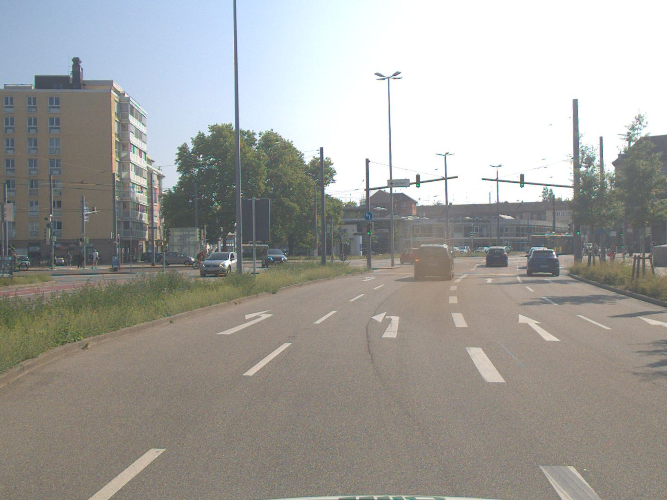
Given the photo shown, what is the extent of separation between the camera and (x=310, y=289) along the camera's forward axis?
2494cm

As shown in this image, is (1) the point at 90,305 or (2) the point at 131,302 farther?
(2) the point at 131,302

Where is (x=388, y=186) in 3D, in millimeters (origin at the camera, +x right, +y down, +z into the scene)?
(3749, -4101, 45361)

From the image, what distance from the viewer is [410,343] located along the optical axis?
11.1 m

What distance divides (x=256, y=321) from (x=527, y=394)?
8095mm

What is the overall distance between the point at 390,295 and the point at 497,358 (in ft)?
41.8

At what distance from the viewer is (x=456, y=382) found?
25.7 feet

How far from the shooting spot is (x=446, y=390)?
7.32 metres

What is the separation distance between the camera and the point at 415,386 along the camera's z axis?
25.0 feet

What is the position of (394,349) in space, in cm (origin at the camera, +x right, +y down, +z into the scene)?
(94, 147, 1040)

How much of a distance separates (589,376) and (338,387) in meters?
3.19

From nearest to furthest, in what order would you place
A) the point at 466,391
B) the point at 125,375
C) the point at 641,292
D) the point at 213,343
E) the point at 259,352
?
the point at 466,391 → the point at 125,375 → the point at 259,352 → the point at 213,343 → the point at 641,292

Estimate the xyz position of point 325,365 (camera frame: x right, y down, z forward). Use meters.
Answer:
(-0.10, 1.46, 8.91)

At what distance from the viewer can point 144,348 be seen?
34.2 feet

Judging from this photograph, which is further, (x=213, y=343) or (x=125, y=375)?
(x=213, y=343)

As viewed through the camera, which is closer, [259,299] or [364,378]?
[364,378]

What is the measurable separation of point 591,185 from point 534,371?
29.5m

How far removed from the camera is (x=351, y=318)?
49.4 feet

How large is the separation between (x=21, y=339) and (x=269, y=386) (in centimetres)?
334

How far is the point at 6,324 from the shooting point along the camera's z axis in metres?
9.64

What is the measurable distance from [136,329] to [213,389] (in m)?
5.57

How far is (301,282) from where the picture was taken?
27248 millimetres

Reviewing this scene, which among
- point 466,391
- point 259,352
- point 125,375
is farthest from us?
point 259,352
